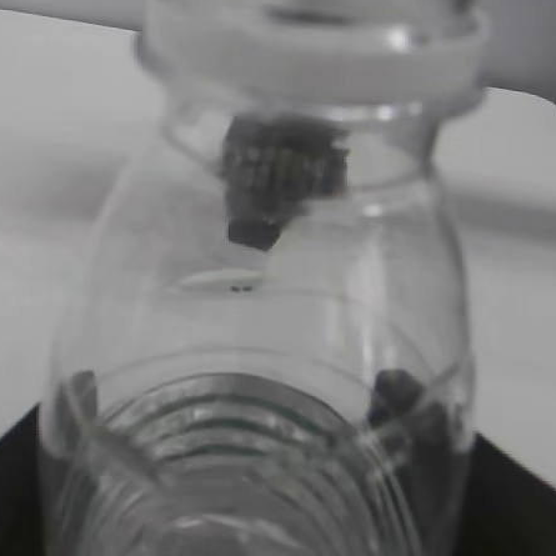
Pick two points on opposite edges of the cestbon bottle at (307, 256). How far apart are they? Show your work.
Actual size ≈ 19.3 cm
Edge pixels: (92, 250), (463, 262)
Size in the image = sqrt((463 - 92)^2 + (262 - 250)^2) = 371 px
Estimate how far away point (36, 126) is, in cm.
40.9
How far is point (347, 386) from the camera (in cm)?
23.9
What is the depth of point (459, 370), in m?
0.256
